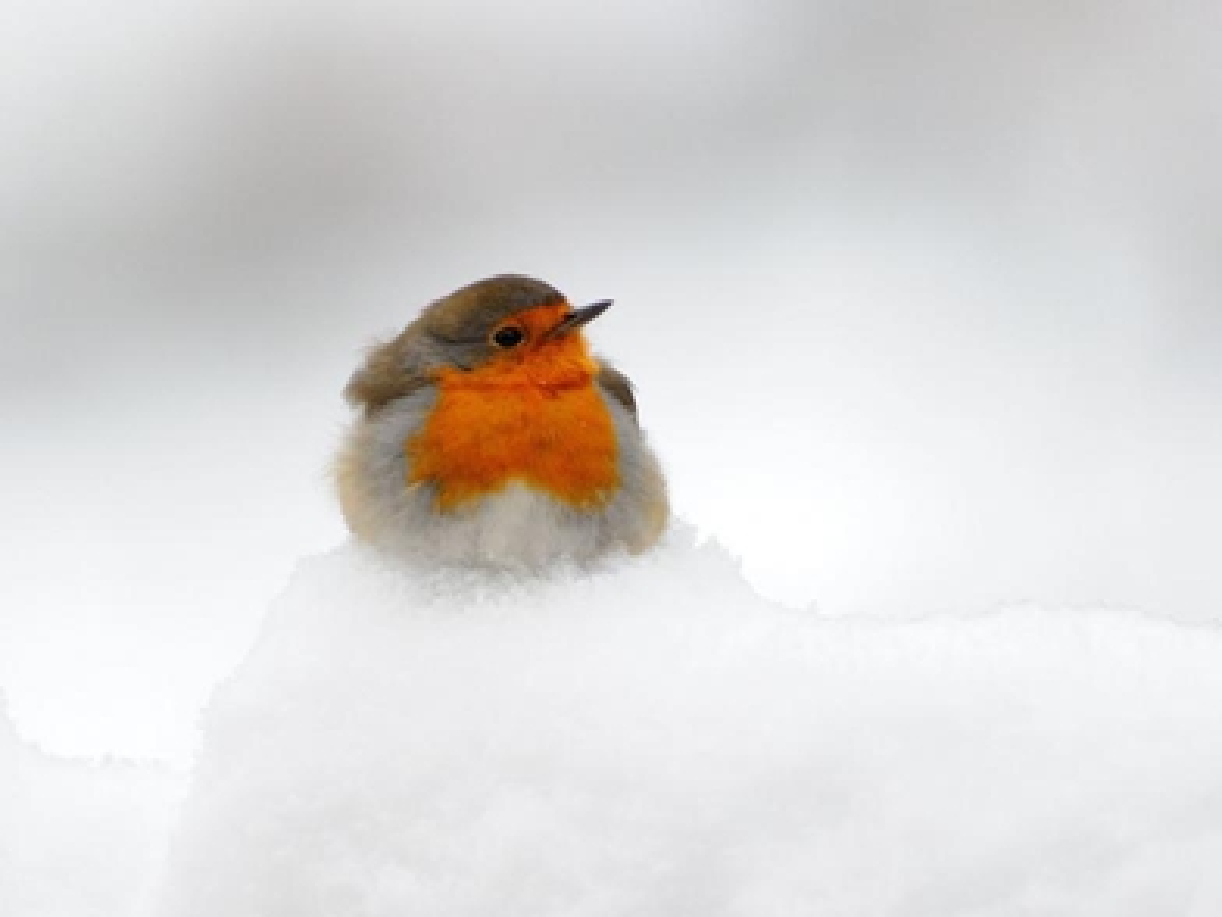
In reality, the bird perched in snow is 7.6 cm wide.
In camera coordinates, the bird perched in snow has a depth of 63.0 cm.
